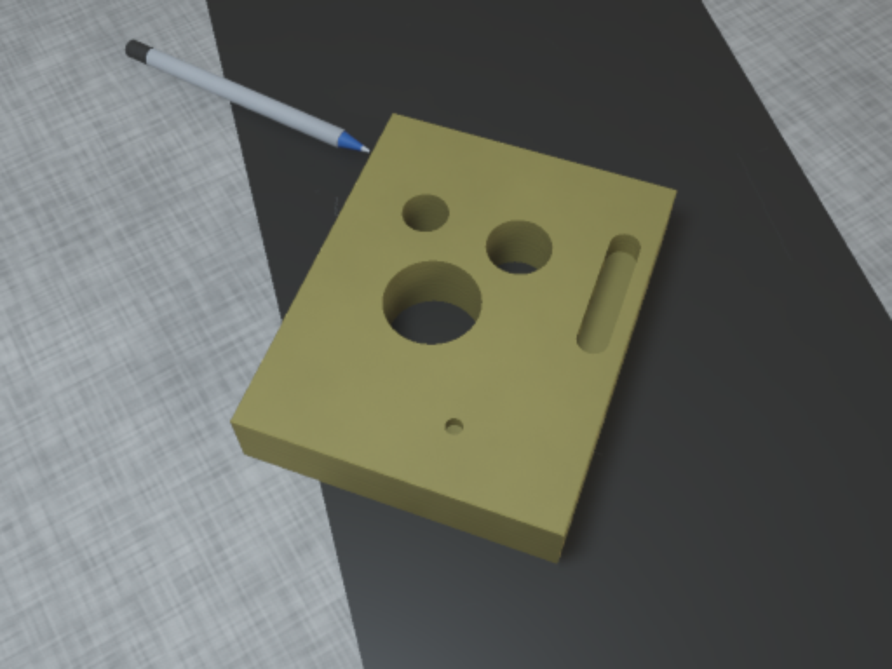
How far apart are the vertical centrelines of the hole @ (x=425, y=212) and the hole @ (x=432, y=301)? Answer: About 41 millimetres
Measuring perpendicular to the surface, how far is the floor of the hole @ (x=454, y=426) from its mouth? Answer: About 5 millimetres
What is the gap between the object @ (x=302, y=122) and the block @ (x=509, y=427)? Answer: About 10 millimetres
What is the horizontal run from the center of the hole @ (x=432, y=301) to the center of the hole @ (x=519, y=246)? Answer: About 41 millimetres
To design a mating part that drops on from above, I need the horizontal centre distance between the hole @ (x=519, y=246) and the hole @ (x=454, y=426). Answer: About 79 millimetres
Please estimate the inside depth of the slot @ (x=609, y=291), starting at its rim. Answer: About 12 millimetres
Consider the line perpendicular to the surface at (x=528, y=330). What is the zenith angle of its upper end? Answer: About 0 deg
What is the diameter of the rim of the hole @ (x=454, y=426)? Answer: About 6 millimetres
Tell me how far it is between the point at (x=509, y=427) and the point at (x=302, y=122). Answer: About 180 millimetres
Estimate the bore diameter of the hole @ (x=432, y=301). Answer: About 37 millimetres
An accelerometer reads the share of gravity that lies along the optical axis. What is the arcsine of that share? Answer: About 59 deg
